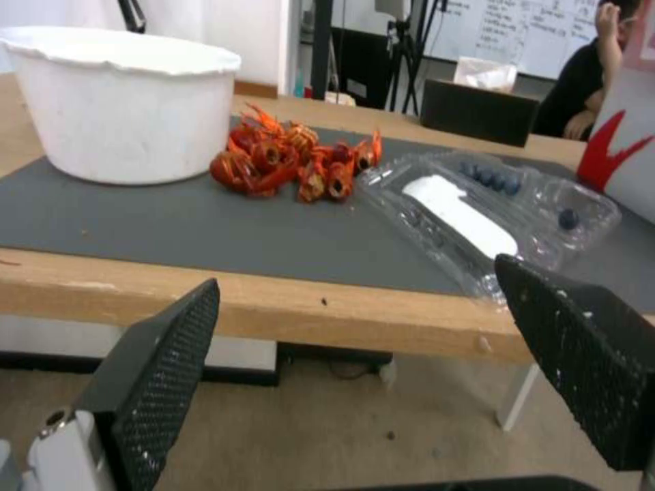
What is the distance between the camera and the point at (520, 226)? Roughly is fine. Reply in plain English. It's roughly 12in from the lens.
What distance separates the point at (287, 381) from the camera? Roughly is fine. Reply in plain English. 46in or so.
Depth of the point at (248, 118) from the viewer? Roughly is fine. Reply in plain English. The camera is 19in from the point at (248, 118).
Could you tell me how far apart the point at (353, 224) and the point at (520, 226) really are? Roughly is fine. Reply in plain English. 6in
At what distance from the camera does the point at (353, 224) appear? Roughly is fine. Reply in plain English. The depth is 13in.
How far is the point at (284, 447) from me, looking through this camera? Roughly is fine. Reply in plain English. Looks like 39in.
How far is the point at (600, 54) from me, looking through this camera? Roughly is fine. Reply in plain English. It's 60in away.
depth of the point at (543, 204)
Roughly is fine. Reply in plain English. Roughly 15in from the viewpoint.
